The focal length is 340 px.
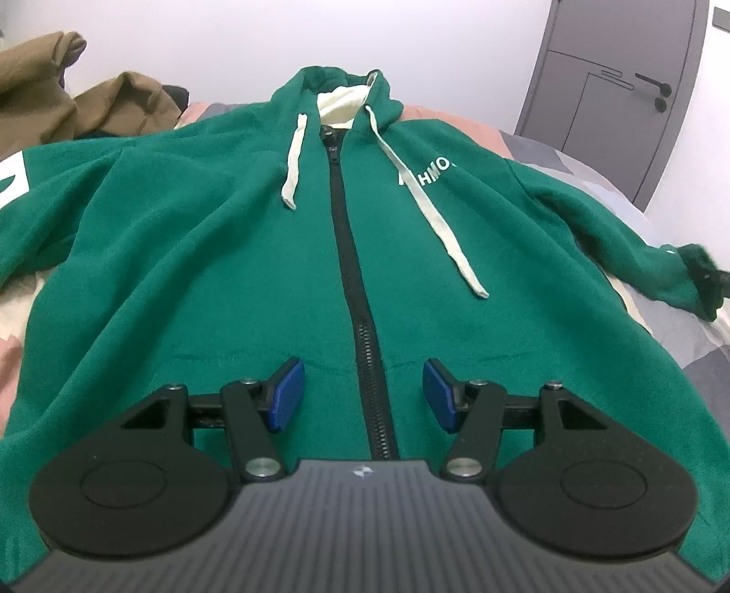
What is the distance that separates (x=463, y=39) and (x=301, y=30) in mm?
693

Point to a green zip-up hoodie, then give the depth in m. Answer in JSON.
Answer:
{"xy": [205, 274], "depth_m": 0.185}

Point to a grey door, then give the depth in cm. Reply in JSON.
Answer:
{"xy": [616, 91], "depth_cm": 90.7}

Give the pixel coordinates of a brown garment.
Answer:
(69,105)

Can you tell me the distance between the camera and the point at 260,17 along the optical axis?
0.960 metres

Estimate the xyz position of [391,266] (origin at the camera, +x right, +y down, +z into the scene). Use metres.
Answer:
(0.013, -0.019, 0.224)

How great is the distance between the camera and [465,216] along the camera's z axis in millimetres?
259

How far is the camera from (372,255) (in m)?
0.231

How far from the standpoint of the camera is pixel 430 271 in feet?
0.732

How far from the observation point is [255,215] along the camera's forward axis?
231mm

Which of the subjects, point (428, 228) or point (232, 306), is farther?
point (428, 228)

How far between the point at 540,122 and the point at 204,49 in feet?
5.256

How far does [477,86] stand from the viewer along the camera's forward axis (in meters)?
1.303

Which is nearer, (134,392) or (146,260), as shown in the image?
(134,392)

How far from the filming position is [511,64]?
1227 millimetres

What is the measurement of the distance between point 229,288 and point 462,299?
141 millimetres

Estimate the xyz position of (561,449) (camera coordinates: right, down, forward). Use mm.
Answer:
(42, 34, 61)

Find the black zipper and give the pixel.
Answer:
(351, 274)

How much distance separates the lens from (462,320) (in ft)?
0.638

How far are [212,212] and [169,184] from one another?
51mm
